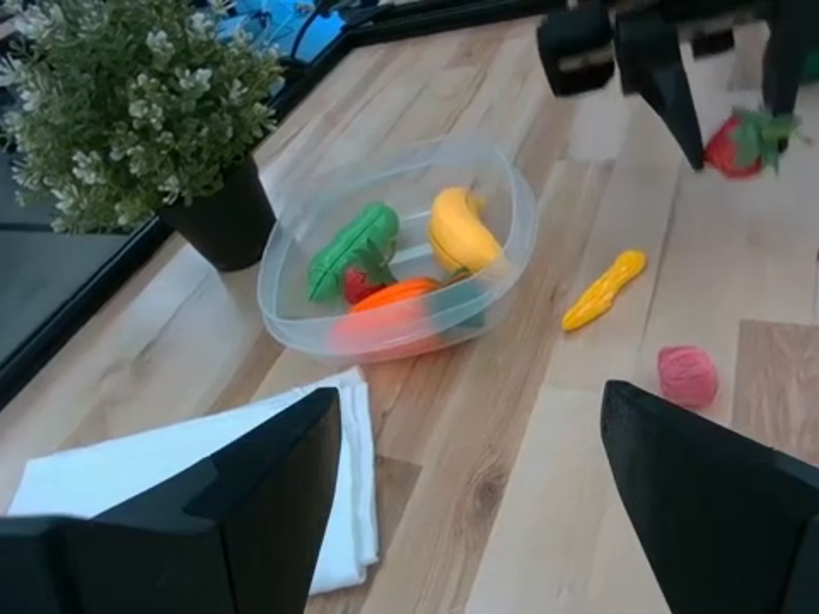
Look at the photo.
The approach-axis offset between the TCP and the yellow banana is 24.5 cm.
